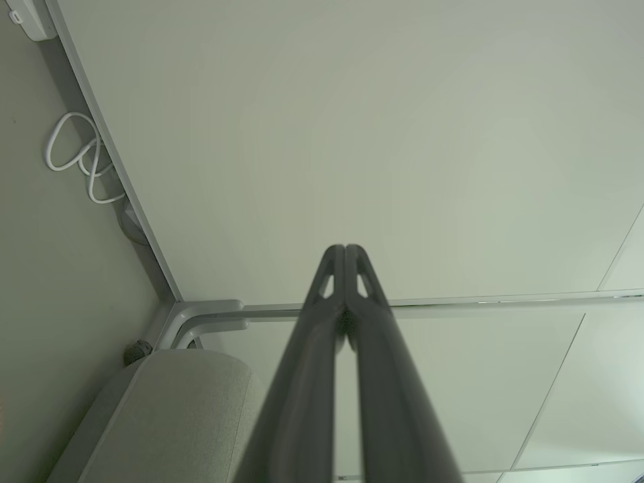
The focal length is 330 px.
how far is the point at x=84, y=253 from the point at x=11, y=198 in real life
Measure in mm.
About 182 millimeters, straight-line.
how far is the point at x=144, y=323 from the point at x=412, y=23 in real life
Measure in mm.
About 922 millimeters, straight-line.
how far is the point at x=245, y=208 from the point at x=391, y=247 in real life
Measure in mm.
About 354 millimeters, straight-line.
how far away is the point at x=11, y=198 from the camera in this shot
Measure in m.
0.561 meters, roughly.
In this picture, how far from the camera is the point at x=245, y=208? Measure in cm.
Somewhere near 76.1 centimeters.
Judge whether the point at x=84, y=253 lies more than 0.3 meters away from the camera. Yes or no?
yes
